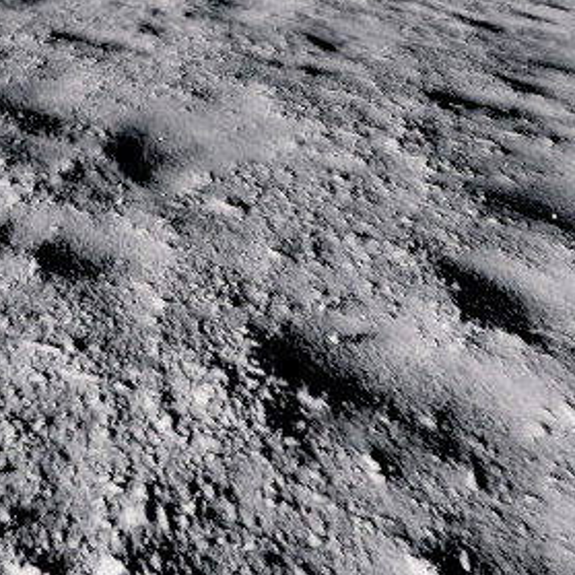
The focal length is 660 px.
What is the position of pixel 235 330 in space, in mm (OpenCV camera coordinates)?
(-226, 177, 2781)

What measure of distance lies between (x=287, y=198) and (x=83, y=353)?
1768mm

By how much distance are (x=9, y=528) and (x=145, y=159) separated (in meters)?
2.80

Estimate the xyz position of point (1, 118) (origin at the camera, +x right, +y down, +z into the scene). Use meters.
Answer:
(-2.13, -1.26, 4.63)

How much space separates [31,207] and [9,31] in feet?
14.6

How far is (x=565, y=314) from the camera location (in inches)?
124

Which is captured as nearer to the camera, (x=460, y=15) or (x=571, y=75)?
(x=571, y=75)

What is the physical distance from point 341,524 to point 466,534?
1.22ft

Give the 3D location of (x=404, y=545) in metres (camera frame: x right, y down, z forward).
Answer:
(0.33, 0.74, 2.02)

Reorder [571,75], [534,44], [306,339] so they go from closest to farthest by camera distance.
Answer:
1. [306,339]
2. [571,75]
3. [534,44]

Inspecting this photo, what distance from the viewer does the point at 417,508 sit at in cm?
214

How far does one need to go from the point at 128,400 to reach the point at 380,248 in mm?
1675

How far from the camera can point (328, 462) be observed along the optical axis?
224 cm

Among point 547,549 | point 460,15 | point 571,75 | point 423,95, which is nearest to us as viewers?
point 547,549

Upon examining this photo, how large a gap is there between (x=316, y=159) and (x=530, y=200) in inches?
53.4

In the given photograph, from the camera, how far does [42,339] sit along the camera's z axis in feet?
8.51

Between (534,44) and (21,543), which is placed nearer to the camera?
(21,543)

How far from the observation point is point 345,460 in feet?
7.41

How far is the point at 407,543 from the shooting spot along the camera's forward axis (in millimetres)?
2024

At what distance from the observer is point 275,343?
2.74 meters

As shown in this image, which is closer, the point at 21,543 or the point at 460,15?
the point at 21,543

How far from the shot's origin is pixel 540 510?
2191 millimetres

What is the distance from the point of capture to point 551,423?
2.53 m
